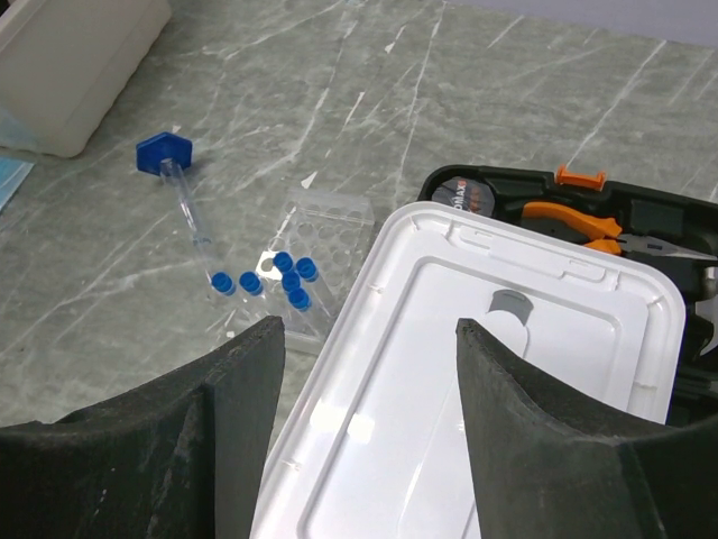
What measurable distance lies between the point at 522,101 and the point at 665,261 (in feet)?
0.704

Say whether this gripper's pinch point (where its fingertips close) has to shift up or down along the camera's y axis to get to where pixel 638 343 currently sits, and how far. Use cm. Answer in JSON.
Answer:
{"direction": "down", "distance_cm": 3.1}

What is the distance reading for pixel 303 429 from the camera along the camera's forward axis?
0.333 metres

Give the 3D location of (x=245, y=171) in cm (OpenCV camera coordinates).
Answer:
(-11.4, -9.9, 49.7)

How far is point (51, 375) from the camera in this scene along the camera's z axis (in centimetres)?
43.2

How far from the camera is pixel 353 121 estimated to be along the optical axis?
0.503 meters

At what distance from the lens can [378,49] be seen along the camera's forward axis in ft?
1.785

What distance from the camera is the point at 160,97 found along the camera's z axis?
1.865 ft

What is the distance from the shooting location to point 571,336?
33.0 cm

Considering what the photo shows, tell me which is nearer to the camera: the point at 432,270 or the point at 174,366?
the point at 432,270

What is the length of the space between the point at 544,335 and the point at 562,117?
0.790 feet

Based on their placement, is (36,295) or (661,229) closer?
(661,229)

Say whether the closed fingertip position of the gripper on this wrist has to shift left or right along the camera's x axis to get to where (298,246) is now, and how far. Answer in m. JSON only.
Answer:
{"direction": "left", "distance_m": 0.057}

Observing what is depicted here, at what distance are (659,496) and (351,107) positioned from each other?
509mm

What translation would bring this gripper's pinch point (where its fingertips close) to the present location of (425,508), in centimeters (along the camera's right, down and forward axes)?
(3.9, 13.1, 15.2)

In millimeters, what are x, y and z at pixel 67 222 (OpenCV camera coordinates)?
(-294, -47, 507)

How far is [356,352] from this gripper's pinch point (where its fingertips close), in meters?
0.204

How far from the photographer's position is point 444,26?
1.786 feet

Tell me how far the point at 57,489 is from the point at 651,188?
1.538ft

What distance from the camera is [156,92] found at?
1.881 ft

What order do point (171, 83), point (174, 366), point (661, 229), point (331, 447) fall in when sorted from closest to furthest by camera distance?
point (331, 447), point (661, 229), point (174, 366), point (171, 83)

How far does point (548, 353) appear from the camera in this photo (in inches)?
12.90

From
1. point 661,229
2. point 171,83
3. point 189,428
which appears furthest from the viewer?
point 171,83

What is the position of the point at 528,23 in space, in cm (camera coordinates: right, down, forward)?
(18.9, -27.3, 52.5)

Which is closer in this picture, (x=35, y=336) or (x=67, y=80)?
(x=35, y=336)

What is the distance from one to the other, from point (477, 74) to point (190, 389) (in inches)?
19.56

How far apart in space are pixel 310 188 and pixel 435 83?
6.96 inches
